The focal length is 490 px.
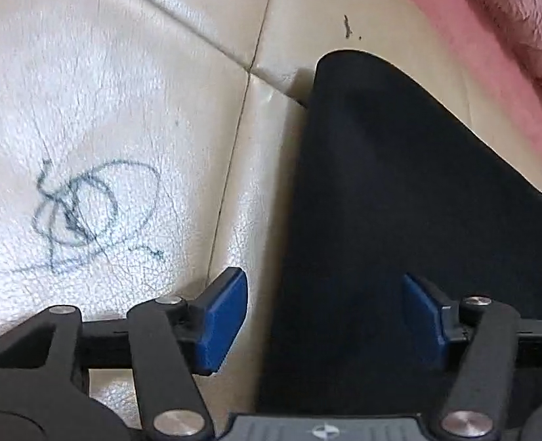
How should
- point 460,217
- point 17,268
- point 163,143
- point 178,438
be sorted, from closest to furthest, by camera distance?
1. point 178,438
2. point 17,268
3. point 163,143
4. point 460,217

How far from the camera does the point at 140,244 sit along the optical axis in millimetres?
151

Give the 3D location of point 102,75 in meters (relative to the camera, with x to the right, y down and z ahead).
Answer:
(-0.057, -0.046, 0.149)

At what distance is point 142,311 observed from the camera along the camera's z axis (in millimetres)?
100

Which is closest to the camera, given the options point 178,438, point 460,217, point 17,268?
point 178,438

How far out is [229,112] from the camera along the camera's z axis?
0.611 feet

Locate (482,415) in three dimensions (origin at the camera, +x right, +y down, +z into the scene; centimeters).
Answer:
(2.9, 2.9, 6.1)

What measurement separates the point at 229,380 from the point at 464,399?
108mm

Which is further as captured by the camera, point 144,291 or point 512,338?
point 144,291

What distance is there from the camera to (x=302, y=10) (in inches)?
8.71

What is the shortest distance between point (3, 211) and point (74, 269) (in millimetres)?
27

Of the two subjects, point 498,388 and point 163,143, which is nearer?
point 498,388

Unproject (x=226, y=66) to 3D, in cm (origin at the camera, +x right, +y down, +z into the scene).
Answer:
(-1.9, -6.2, 18.8)

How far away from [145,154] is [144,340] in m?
0.084

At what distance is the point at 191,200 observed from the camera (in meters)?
0.168

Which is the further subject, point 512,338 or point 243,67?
point 243,67

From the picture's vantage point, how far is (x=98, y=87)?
0.485 ft

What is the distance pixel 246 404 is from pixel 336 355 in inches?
1.46

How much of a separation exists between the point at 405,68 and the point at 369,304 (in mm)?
161

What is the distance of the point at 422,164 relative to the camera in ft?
0.693

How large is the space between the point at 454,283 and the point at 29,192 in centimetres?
17.8

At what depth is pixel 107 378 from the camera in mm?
127

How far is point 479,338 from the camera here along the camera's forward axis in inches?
3.25
